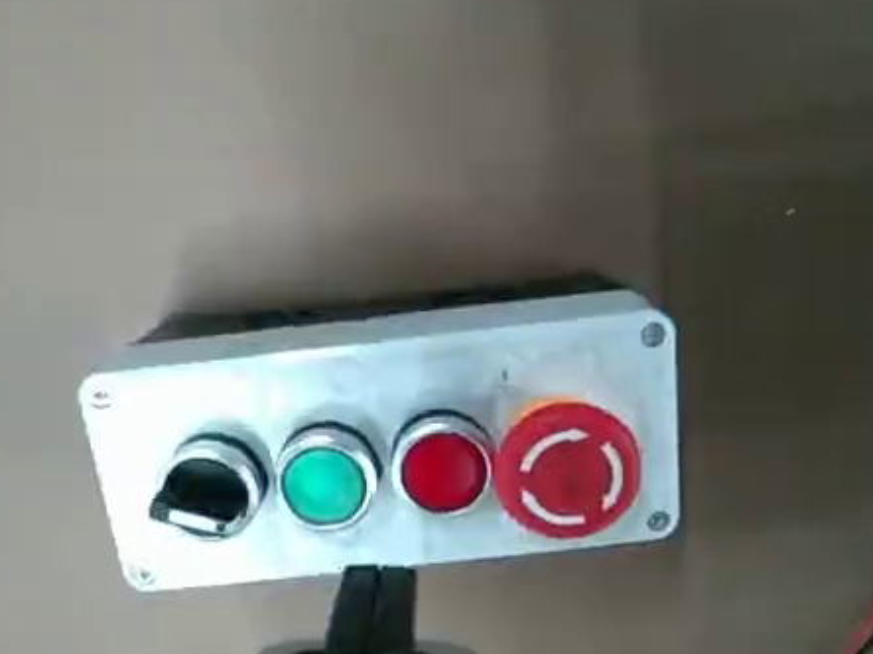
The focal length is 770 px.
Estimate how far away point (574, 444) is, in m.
0.203
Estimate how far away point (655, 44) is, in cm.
25.2
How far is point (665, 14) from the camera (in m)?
0.250
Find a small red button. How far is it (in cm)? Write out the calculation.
Location: (444, 465)
Edges: (401, 472), (487, 472)
Span in pixels = 487 - 401 = 86 px
Physical span: about 2.4 cm
Depth = focal length * physical span / span in pixels = 770 * 2.4 / 86 = 21.5 cm
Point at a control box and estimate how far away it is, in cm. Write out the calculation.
Location: (487, 422)
Edges: (95, 460), (676, 405)
Span in pixels = sqrt((676 - 95)^2 + (460 - 405)^2) = 584 px
Physical span: about 16.9 cm
Depth = focal length * physical span / span in pixels = 770 * 16.9 / 584 = 22.3 cm
